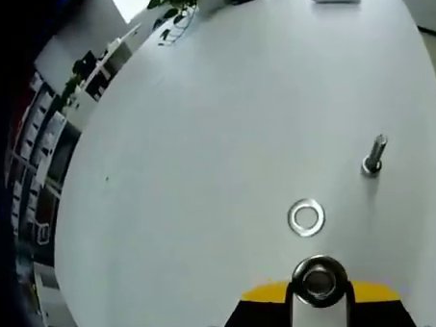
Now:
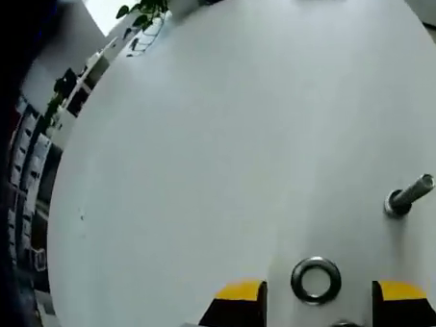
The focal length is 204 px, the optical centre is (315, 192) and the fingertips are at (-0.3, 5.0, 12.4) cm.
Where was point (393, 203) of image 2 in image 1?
[366, 164]
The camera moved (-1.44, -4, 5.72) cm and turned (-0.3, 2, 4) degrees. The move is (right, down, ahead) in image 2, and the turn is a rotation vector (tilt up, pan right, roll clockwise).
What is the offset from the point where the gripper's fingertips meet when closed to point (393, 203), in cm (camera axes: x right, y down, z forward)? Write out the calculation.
Match in image 1: (366, 164)
Lens distortion: small
Corrected for the turn = (366, 164) rotated by (0.3, -2, -4) degrees = (356, 160)
Disparity in y = 160 - 203 = -43 px
Pixels from centre = 160 - 192 = -32 px
Depth = (focal length * move down - pixels from centre * move ahead) / disparity = (204 * (-4) - (-32) * 5.72) / (-43) = (-816 - (-183.04)) / (-43) = -632.96 / (-43) = 14.7 cm
Right of the camera ≈ 5.9 cm
Down from the camera ≈ 0.9 cm
Offset = (right, down, depth) - fingertips = (5.9, 0.9, 14.7) - (-0.3, 5.0, 12.4) = (6.2, -4.1, 2.3) cm
Between the fingers? no
